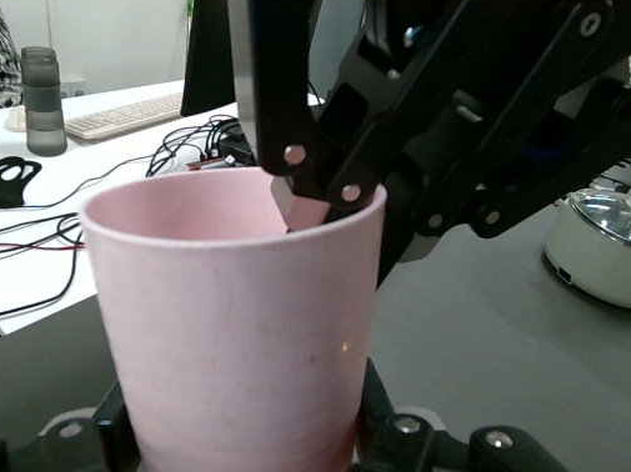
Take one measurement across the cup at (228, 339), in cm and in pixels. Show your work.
Actual size ≈ 5.6 cm
Endpoints: (109, 339), (369, 339)
Size in the image = 369 − 109 = 260 px
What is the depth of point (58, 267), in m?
0.750
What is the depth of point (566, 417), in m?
0.669
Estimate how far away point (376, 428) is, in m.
0.118
